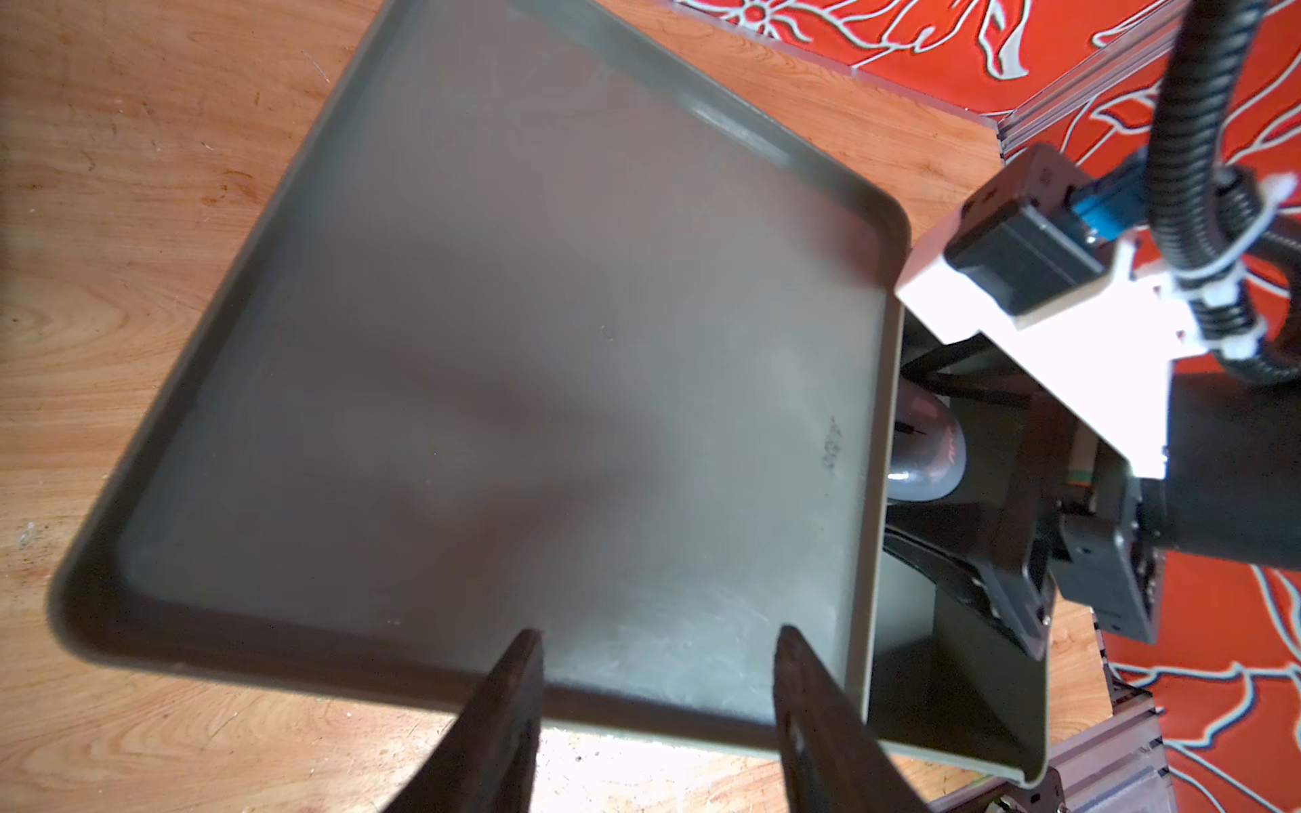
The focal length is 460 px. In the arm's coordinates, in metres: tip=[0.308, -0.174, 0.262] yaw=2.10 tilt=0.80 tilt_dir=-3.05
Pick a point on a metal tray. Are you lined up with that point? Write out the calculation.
Metal tray: pixel (526, 396)
Going straight down, the gripper lands at: (605, 616)
Offset right in the picture ≈ -0.026 m
Offset up in the picture ≈ 0.057 m
Picture right, in the arm's axes = (cos(yaw), sin(yaw)) = (cos(2.10), sin(2.10)) = (-0.505, 0.863)
Picture up, in the arm's axes = (-sin(yaw), cos(yaw)) = (-0.863, -0.505)
Move = offset right · picture right + offset up · picture up = -0.026 · (-0.505, 0.863) + 0.057 · (-0.863, -0.505) = (-0.036, -0.051) m
Goal = tip + move = (0.308, -0.174) + (-0.036, -0.051) = (0.272, -0.225) m
Distance to move = √((-0.036)² + (-0.051)²) = 0.062 m
Lined up (within 0.02 m)? 0.062 ≥ 0.02, so no
